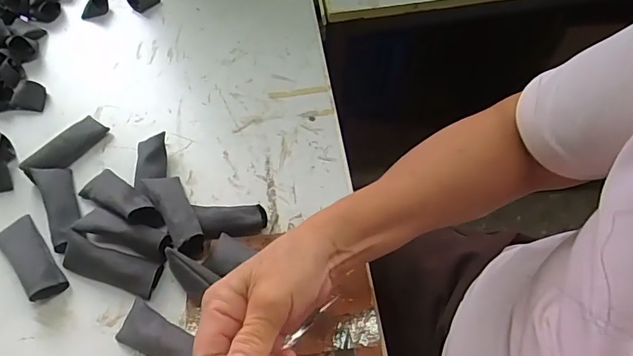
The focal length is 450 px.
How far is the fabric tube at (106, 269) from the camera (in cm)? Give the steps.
Edge pixels: (66, 249), (157, 284)
Actual size ≈ 9.8 cm
Apparent size = sqrt((157 - 66)^2 + (284 - 249)^2) = 97 px
Depth = focal length * actual size / apparent size = 450 * 9.8 / 97 = 45.5 cm
